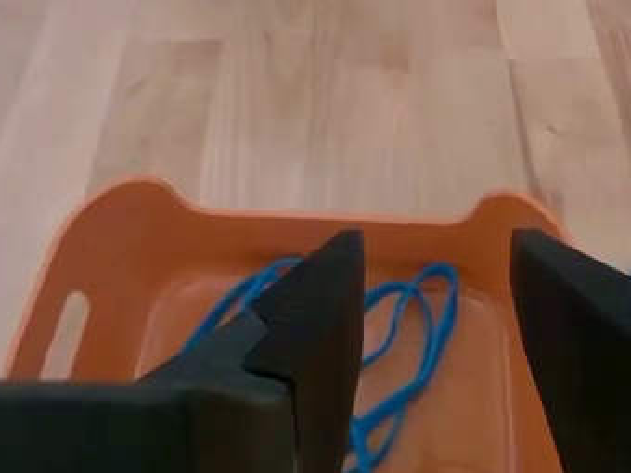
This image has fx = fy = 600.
how far is the orange basket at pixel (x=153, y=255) away from the gripper tips
1. 13.6cm
2. 26.5cm
1. 13.6cm
